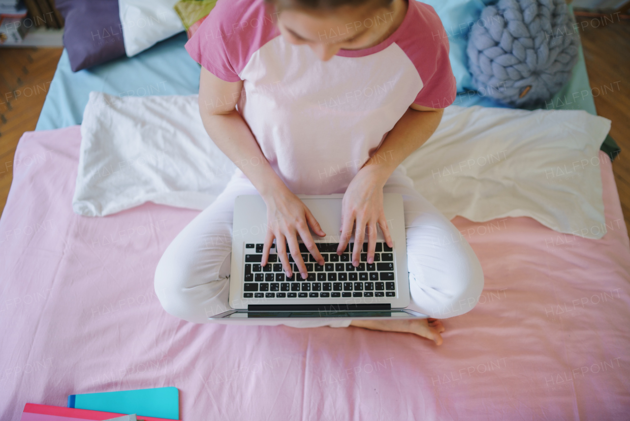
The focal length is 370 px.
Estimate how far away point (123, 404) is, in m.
0.854
